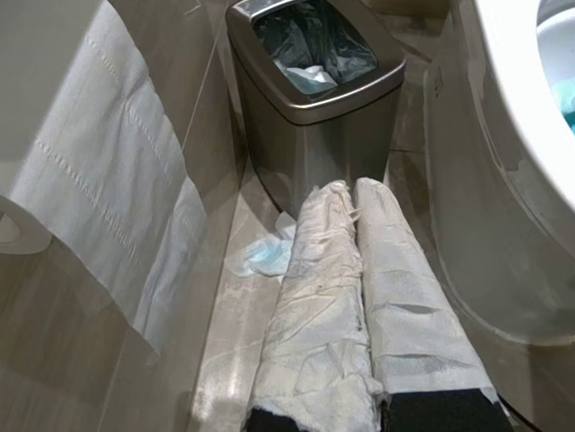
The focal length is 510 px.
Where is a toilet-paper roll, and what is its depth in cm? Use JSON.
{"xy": [27, 120], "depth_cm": 18.4}
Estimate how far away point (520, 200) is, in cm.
44.3
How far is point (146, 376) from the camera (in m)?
0.563
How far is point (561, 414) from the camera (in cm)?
71.8
